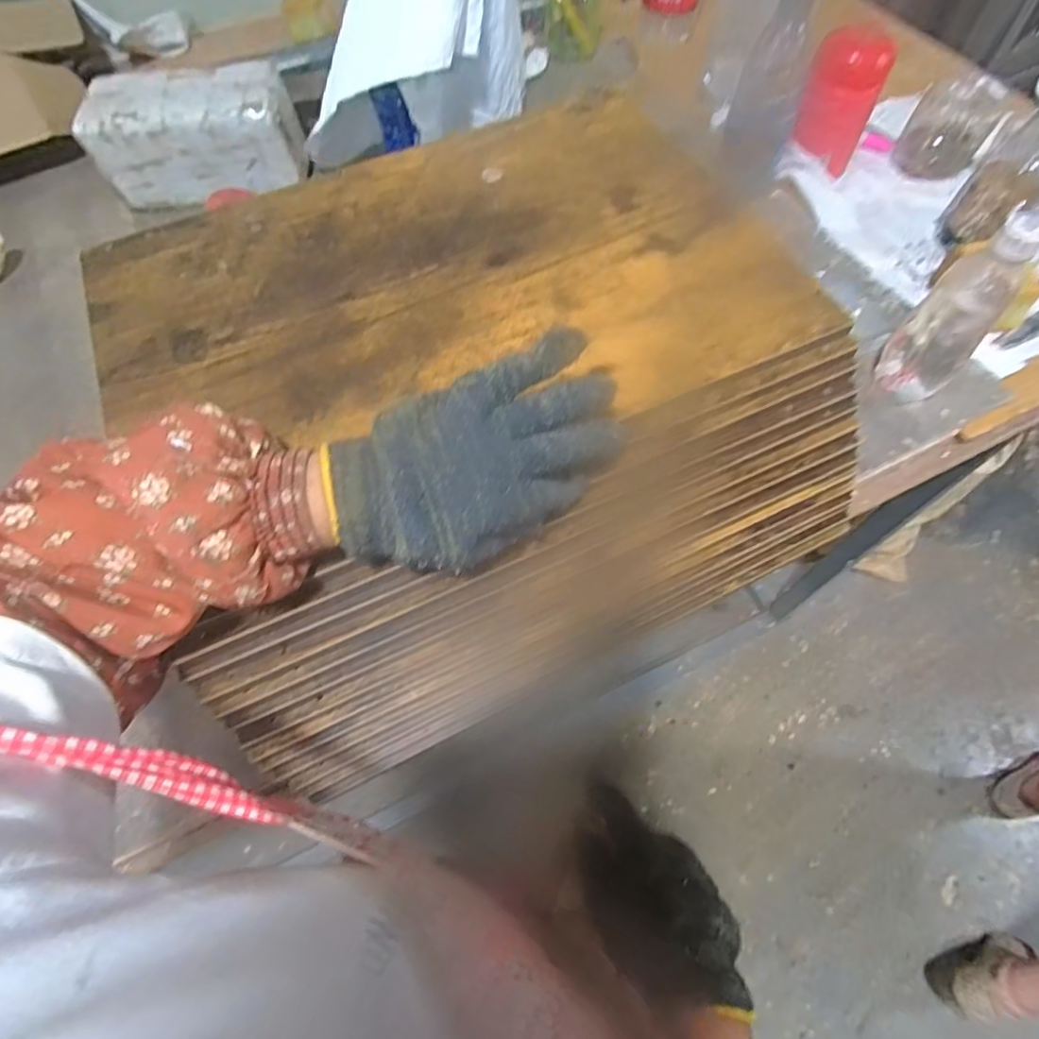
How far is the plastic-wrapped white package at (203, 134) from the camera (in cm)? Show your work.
Edges: (78, 143), (300, 122)
Physical size ≈ 27.2 cm
Size in pixels = √((300 - 78)² + (143 - 122)²) = 223 px
Focal length ≈ 580 px
Distance from the camera = focal length × physical size / size in pixels = 580 × 27.2 / 223 = 70.7 cm
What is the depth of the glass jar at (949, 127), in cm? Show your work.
Edges: (985, 75), (914, 178)
Physical size ≈ 15.3 cm
Size in pixels = √((985 - 914)² + (178 - 75)²) = 125 px
Distance from the camera = focal length × physical size / size in pixels = 580 × 15.3 / 125 = 71.0 cm
